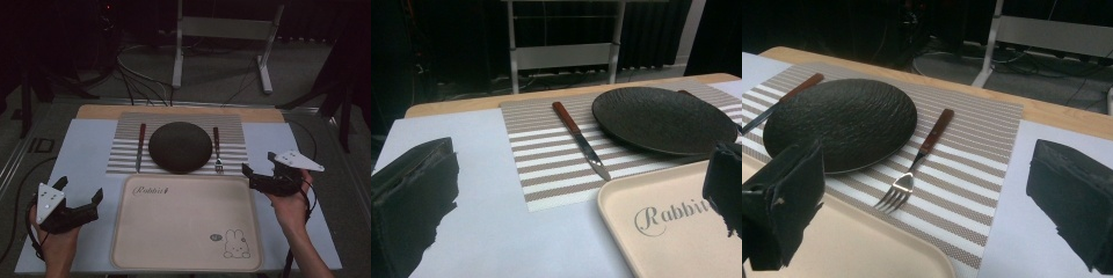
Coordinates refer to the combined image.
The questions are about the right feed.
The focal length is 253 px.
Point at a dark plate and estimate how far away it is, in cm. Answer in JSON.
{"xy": [847, 124], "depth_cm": 36.3}
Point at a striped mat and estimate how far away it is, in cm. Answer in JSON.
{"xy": [980, 174], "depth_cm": 29.8}
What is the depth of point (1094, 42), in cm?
133.9
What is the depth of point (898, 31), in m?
1.614
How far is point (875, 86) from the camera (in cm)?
41.2
